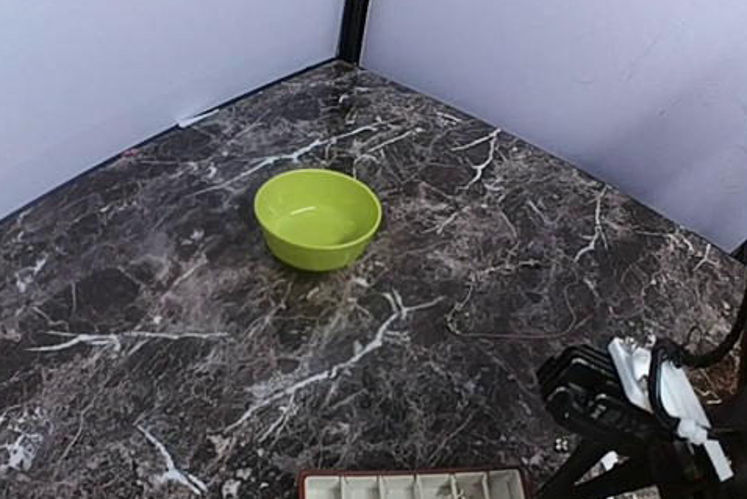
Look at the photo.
[request] To grasp the bowl, what opening width is needed? Reply in plain English.
[reply] The span of the bowl from edge to edge is 11cm.
[request] please estimate depth for the bowl
Reply in plain English.
[reply] The bowl sits 52cm from the camera.
